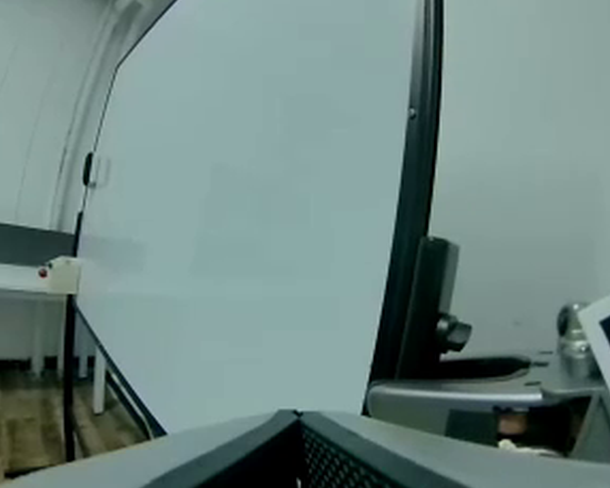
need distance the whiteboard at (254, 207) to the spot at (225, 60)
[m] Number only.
0.27
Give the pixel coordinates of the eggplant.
Not in frame.
